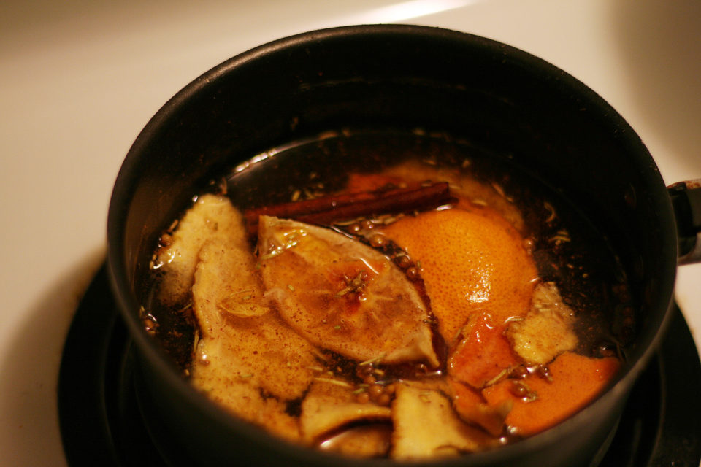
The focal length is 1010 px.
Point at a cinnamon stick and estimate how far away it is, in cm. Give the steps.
Pixel: (355, 205)
Edges: (245, 218), (450, 193)
Size in pixels = √((450 - 245)² + (218 - 193)²) = 207 px
Physical size ≈ 6.6 cm
Distance from the camera = focal length · physical size / size in pixels = 1010 · 6.6 / 207 = 32.2 cm
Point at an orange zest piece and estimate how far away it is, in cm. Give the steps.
Pixel: (468, 264)
Edges: (399, 219), (528, 308)
Size in pixels = √((528 - 399)² + (308 - 219)²) = 157 px
Physical size ≈ 4.8 cm
Distance from the camera = focal length · physical size / size in pixels = 1010 · 4.8 / 157 = 30.9 cm
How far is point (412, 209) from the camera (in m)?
0.33
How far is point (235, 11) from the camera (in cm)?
38.8
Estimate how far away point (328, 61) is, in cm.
31.9
